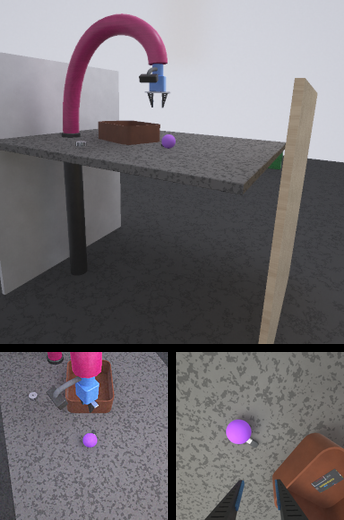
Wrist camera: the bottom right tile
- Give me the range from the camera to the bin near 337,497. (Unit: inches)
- ~13.0 inches
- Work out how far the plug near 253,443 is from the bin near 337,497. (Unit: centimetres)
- ~34.3 centimetres
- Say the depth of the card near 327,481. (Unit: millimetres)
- ~307 millimetres
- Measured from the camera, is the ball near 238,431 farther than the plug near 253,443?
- nope
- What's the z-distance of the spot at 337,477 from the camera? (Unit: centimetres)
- ~30.0 centimetres
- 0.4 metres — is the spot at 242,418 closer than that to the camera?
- yep
